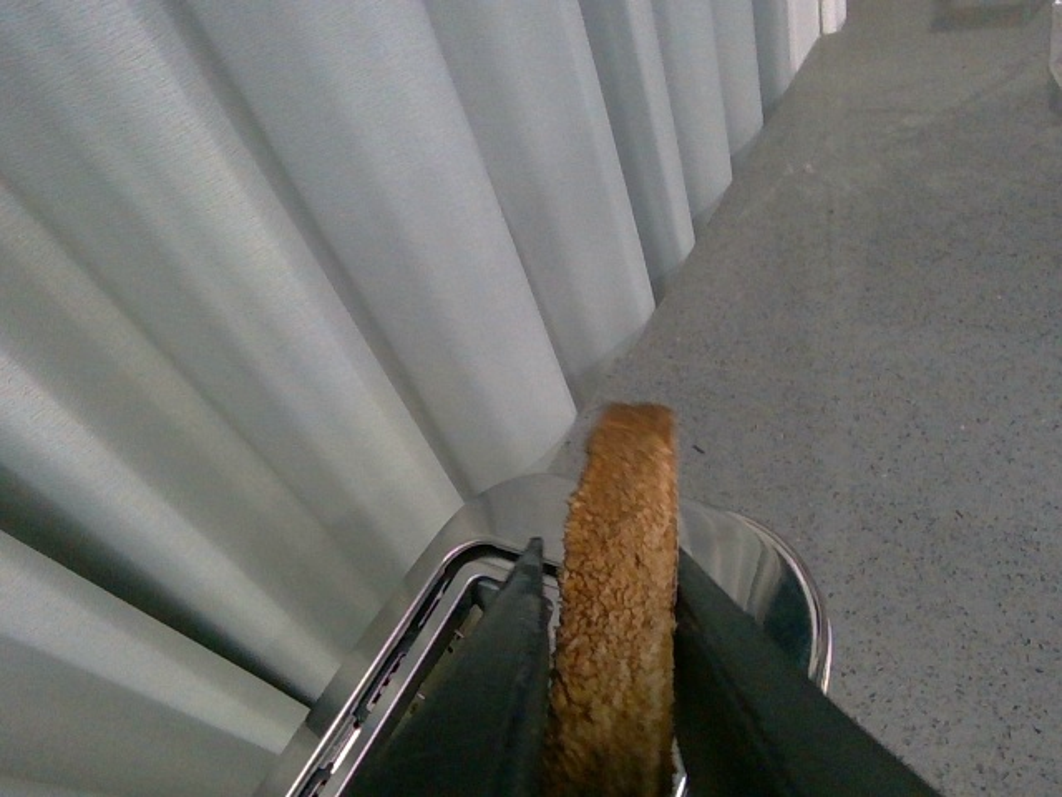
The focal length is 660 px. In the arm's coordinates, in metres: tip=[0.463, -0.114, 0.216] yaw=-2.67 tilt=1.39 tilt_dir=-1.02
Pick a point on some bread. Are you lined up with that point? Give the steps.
Bread: at (609, 734)
Going straight down, the gripper lands at: (583, 554)
Error right in the picture ≈ 0.003 m
Error up in the picture ≈ -0.027 m
Picture right, in the arm's axes = (cos(yaw), sin(yaw)) = (cos(-2.67), sin(-2.67)) = (-0.891, -0.454)
Picture up, in the arm's axes = (-sin(yaw), cos(yaw)) = (0.454, -0.891)
Move = error right × picture right + error up × picture up = 0.003 × (-0.891, -0.454) + (-0.027) × (0.454, -0.891) = (-0.015, 0.023) m
Target = tip + move = (0.463, -0.114) + (-0.015, 0.023) = (0.448, -0.091) m
Length of the move = √((-0.015)² + 0.023²) = 0.027 m
Lined up (within 0.02 m)? 0.027 ≥ 0.02, so no
